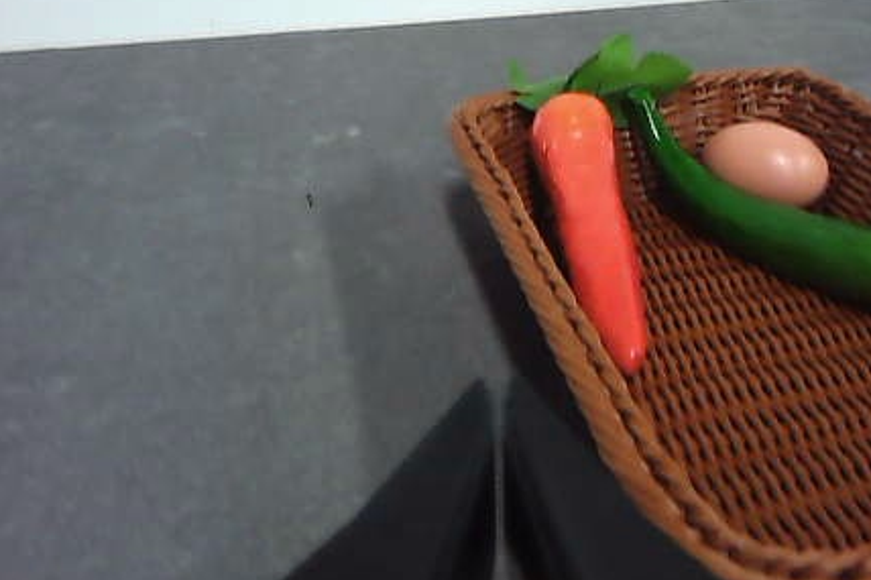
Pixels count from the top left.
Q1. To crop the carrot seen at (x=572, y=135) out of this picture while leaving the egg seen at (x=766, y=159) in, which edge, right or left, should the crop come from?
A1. Left.

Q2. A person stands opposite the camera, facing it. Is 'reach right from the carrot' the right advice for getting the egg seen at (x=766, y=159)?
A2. No.

